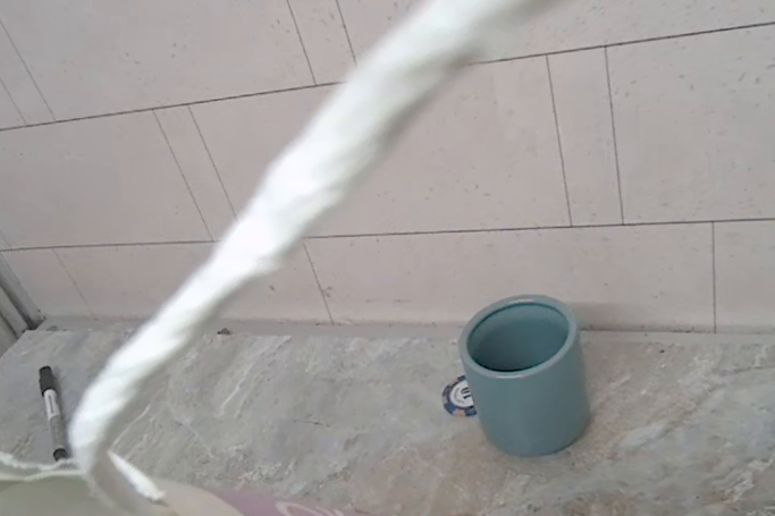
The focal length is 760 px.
will need to grip the grey-blue cup at [519, 337], how wide is it
Report lengths in m. Round it.

0.07 m

